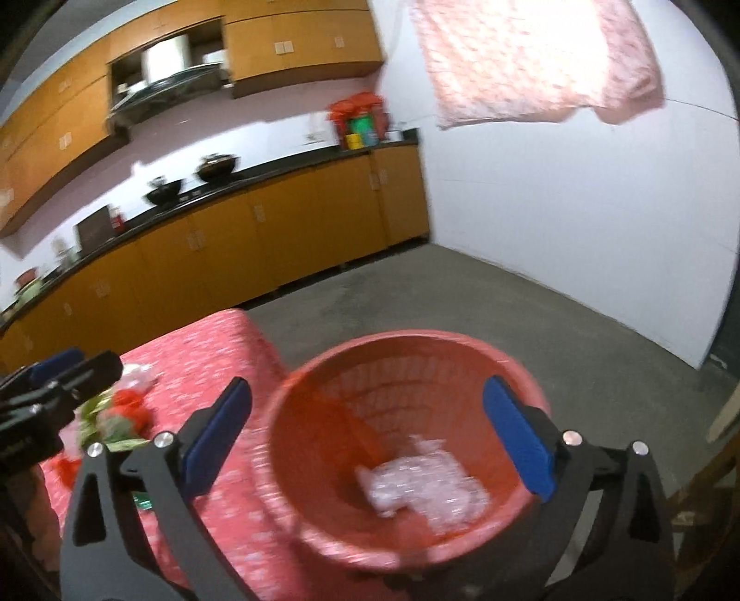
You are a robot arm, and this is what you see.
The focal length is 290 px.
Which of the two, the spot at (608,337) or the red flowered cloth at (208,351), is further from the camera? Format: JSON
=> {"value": "spot at (608,337)"}
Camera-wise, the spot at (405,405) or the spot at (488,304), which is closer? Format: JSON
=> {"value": "spot at (405,405)"}
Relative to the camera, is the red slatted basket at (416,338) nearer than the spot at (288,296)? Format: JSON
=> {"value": true}
